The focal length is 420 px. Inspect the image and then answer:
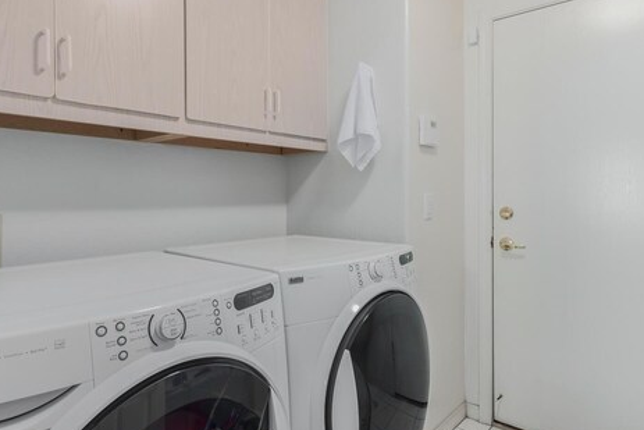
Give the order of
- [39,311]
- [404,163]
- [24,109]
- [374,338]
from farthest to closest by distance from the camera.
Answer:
[404,163]
[374,338]
[24,109]
[39,311]

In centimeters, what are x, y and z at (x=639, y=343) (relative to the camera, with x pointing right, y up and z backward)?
(134, -53, -181)

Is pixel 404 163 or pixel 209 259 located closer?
pixel 209 259

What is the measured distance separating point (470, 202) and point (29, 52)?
6.45ft

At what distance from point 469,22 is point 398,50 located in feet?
2.31

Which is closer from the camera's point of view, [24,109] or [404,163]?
[24,109]

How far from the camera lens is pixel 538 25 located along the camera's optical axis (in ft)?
6.44

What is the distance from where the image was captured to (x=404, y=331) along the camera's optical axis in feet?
4.57

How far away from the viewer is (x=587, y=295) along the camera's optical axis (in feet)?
6.29

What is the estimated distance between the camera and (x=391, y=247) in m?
1.58

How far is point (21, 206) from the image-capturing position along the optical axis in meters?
1.30

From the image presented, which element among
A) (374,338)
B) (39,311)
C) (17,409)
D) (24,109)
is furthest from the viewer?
(374,338)

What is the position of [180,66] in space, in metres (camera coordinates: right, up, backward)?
(-0.47, 0.49, -1.34)

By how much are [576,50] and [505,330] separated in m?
1.38

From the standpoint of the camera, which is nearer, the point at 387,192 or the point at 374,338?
the point at 374,338

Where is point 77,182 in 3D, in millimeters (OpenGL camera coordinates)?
(-842, 113, -1421)

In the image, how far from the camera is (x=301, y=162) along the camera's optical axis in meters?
2.10

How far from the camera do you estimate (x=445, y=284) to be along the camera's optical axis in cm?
207

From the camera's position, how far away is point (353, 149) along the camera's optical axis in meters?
1.80

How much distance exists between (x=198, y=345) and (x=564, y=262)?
179 centimetres

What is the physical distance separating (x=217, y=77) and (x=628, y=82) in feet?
5.61

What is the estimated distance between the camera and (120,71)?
1.19 m

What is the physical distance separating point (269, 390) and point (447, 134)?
5.06ft
